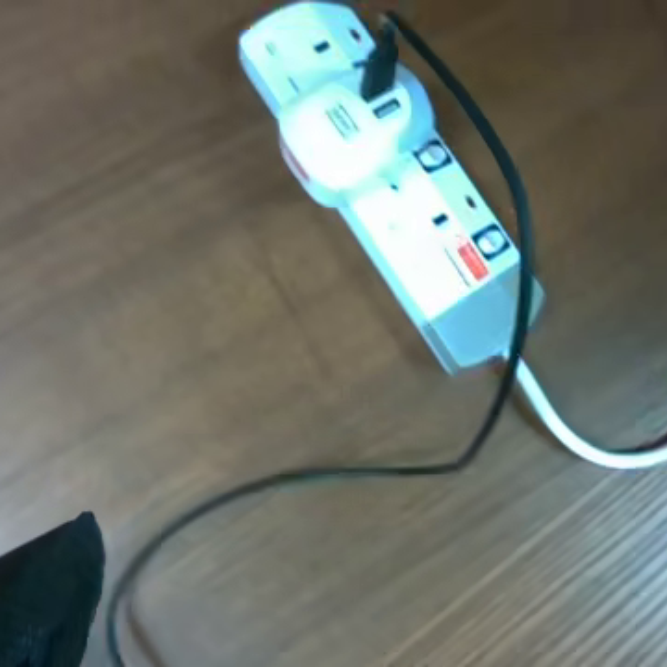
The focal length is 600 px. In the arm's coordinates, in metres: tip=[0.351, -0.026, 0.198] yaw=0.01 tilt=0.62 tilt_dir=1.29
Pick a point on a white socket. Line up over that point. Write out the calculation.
White socket: at (397, 195)
Where the gripper would land: (309, 467)
Gap right in the image: about 0.037 m
Gap up in the image: about 0.135 m
Image right, in the arm's axes = (cos(yaw), sin(yaw)) = (cos(0.01), sin(0.01)) = (1.000, 0.010)
Image up, in the arm's axes = (-sin(yaw), cos(yaw)) = (-0.010, 1.000)
Move = gap right * image right + gap up * image up = 0.037 * (1.000, 0.010) + 0.135 * (-0.010, 1.000) = (0.036, 0.135) m
New position = tip + move = (0.351, -0.026) + (0.036, 0.135) = (0.387, 0.109) m
Distance to move = sqrt(0.036^2 + 0.135^2) = 0.140 m
Lined up already (within 0.02 m)? 0.140 >= 0.02, so no
